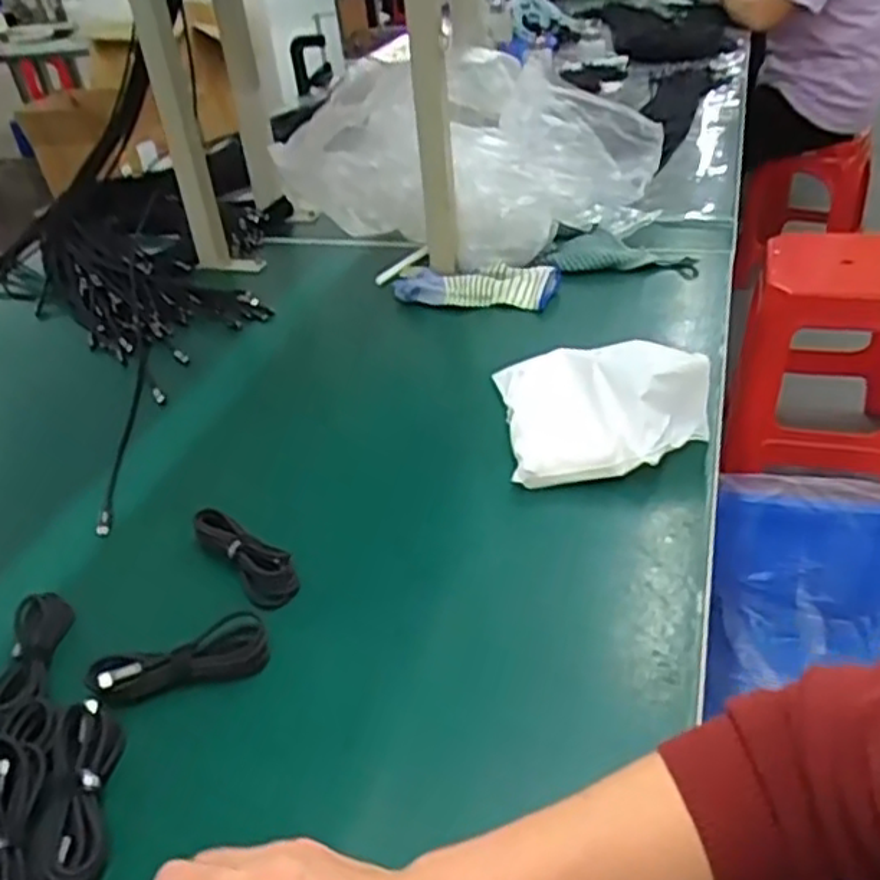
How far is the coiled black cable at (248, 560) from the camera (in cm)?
60.8
